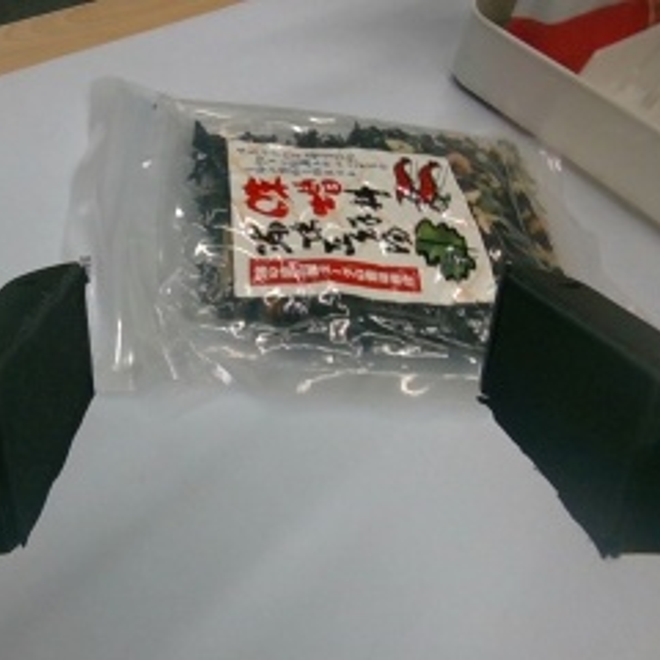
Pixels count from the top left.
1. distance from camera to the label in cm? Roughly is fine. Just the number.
28
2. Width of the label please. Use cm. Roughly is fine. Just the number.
12
